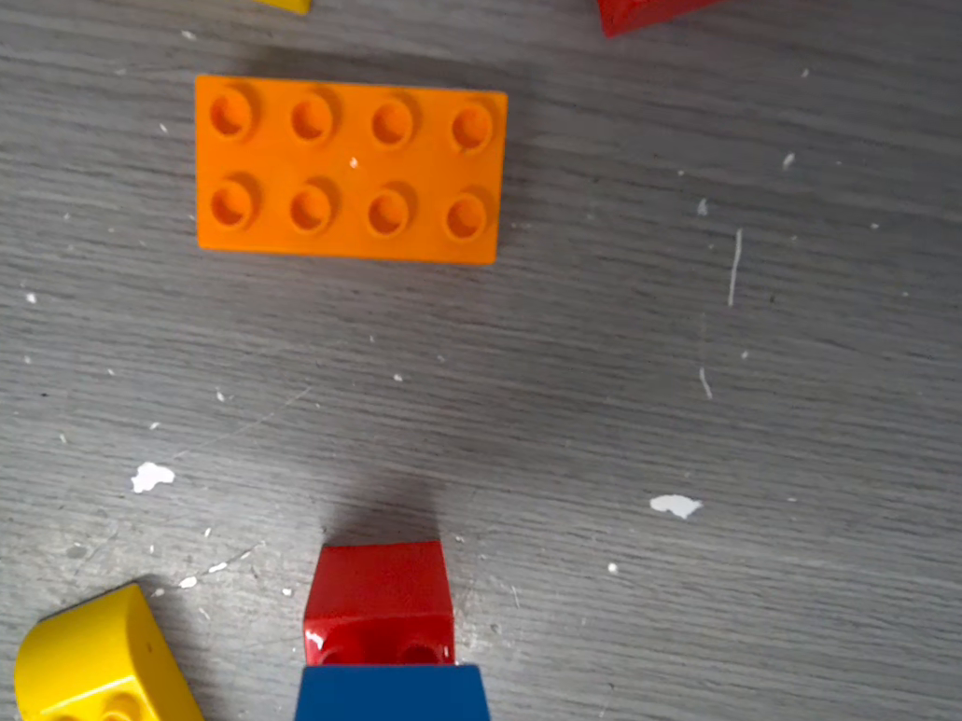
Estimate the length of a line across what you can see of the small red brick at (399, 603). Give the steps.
True span ≈ 3.1 cm
Opposite edges: (306, 605), (451, 602)
Apparent span = √((451 − 306)² + (605 − 602)²) = 145 px
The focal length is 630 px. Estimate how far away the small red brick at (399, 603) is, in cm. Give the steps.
Depth = focal length × true span ÷ apparent span = 630 × 3.1 ÷ 145 = 13.5 cm
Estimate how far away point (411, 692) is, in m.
0.101
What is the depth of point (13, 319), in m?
0.152
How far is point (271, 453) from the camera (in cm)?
15.7
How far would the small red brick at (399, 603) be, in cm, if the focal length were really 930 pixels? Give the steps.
Depth = focal length × true span ÷ apparent span = 930 × 3.1 ÷ 145 = 19.9 cm
